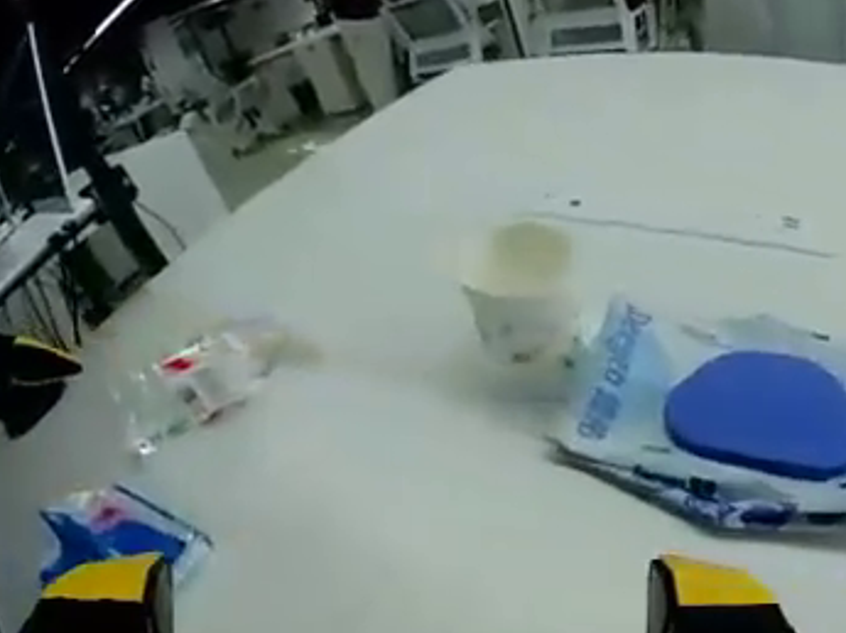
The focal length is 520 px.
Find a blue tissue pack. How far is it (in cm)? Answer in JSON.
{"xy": [754, 423], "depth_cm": 20.9}
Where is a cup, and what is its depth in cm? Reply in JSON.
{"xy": [513, 276], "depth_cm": 29.5}
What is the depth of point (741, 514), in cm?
18.4
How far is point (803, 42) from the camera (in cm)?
89.7
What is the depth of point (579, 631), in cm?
18.7
